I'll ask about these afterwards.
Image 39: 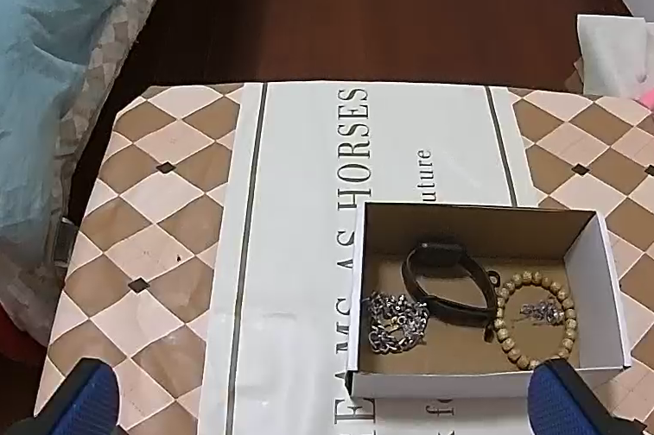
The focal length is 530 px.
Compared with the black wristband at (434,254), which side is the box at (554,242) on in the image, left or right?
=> Right.
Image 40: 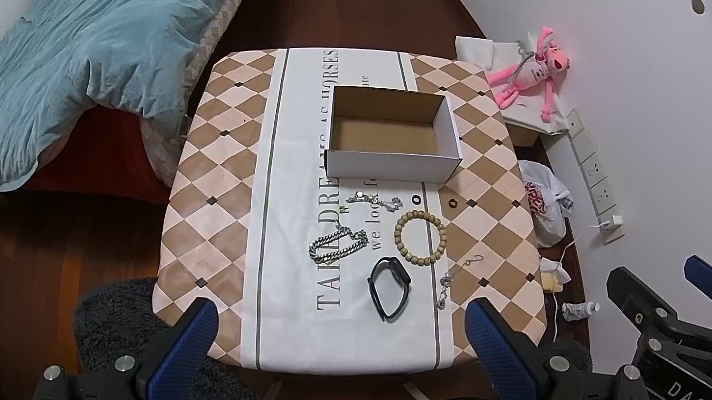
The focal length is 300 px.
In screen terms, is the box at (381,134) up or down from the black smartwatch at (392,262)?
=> Up.
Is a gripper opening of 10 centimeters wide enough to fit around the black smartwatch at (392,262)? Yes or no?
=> Yes.
